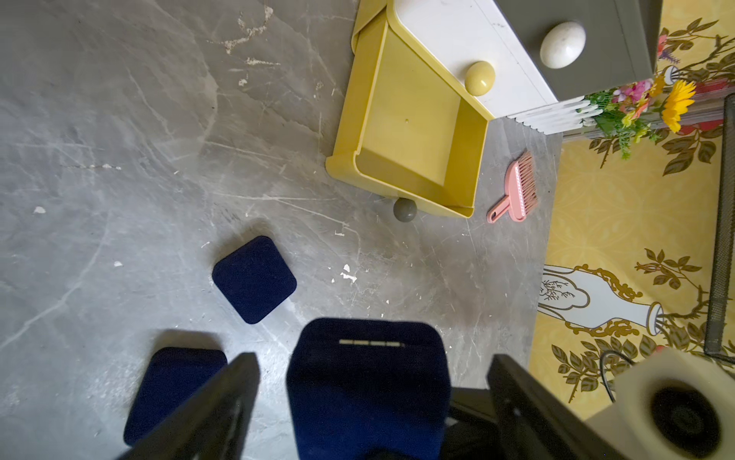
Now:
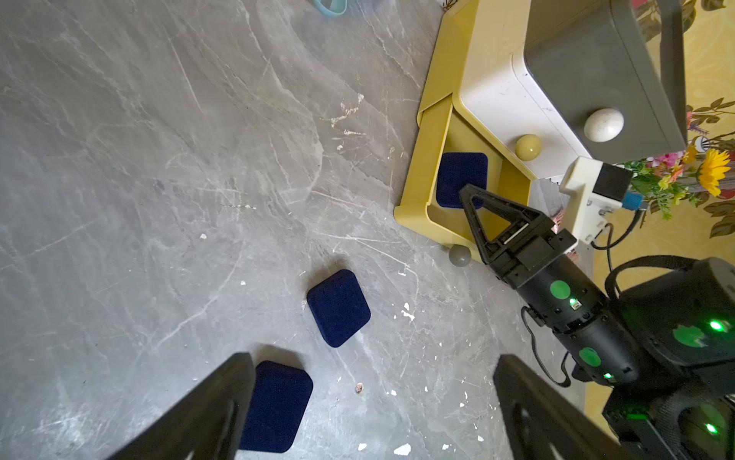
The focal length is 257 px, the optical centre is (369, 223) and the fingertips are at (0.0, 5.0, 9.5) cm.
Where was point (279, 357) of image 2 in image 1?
[186, 341]
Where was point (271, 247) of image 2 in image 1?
[154, 217]
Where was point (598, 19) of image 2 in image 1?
out of view
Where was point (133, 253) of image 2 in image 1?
out of view
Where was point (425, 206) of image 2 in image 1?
[354, 154]
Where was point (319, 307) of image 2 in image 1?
[229, 281]
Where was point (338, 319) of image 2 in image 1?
[254, 292]
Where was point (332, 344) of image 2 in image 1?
[250, 320]
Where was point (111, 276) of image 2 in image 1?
out of view
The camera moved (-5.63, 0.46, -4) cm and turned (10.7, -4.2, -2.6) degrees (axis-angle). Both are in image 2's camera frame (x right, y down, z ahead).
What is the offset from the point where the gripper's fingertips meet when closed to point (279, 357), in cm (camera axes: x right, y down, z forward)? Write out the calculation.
Same point in image 1: (186, 341)
Lens distortion: small
With the camera's turn undone = (186, 341) rotated by (-10.7, 4.2, 2.6) degrees = (189, 388)
Disparity in x = 189 - 279 = -90 px
Pixels from centre = 189 - 369 = -180 px
Depth = (focal length * move right - pixels from centre * move ahead) / disparity = (257 * (-5.63) - (-180) * (-4)) / (-90) = (-1446.91 - 720) / (-90) = -2166.91 / (-90) = 24.1 cm
Right of the camera ~ -8.5 cm
Down from the camera ~ 11.8 cm
Offset = (right, down, depth) - fingertips = (-8.5, 11.8, 24.1) - (0.0, 5.0, 9.5) = (-8.5, 6.8, 14.6) cm
Between the fingers? no
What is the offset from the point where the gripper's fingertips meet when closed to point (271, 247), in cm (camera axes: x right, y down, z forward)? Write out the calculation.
Same point in image 1: (154, 217)
Lens distortion: small
With the camera's turn undone = (154, 217) rotated by (-10.7, 4.2, 2.6) degrees = (182, 255)
Disparity in x = 182 - 271 = -89 px
Pixels from centre = 182 - 369 = -187 px
Depth = (focal length * move right - pixels from centre * move ahead) / disparity = (257 * (-5.63) - (-187) * (-4)) / (-89) = (-1446.91 - 748) / (-89) = -2194.91 / (-89) = 24.7 cm
Right of the camera = (x - centre x) * depth / focal length = (271 - 369) * 24.7 / 257 = -9.4 cm
Down from the camera = (y - centre y) * depth / focal length = (247 - 223) * 24.7 / 257 = 2.3 cm
Offset = (right, down, depth) - fingertips = (-9.4, 2.3, 24.7) - (0.0, 5.0, 9.5) = (-9.4, -2.7, 15.2) cm
Between the fingers? no
